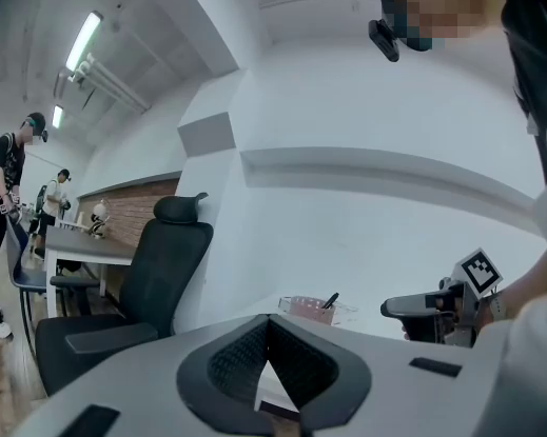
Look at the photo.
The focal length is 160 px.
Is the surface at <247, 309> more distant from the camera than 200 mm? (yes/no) Yes.
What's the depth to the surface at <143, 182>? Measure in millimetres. 1387 mm or so.
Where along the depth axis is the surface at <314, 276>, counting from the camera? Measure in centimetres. About 73.7 cm.
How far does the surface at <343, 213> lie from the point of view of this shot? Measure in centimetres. The camera is 77.6 cm from the surface at <343, 213>.
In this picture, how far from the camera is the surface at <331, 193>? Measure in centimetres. Roughly 82.2 cm from the viewpoint.
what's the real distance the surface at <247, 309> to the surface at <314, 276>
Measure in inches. That's roughly 16.0 in.
